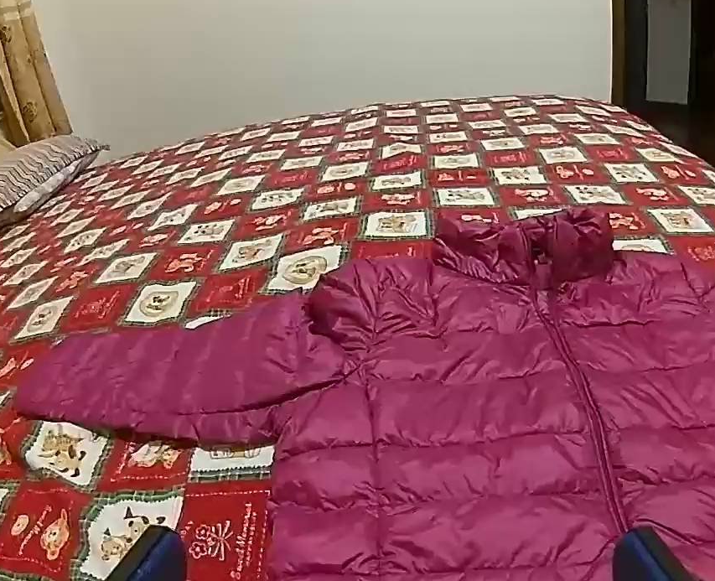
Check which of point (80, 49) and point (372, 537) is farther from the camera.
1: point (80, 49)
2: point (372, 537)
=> 1
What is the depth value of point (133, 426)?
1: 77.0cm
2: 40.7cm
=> 2
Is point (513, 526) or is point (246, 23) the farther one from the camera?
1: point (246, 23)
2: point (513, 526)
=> 1
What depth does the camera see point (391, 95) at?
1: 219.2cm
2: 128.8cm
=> 1
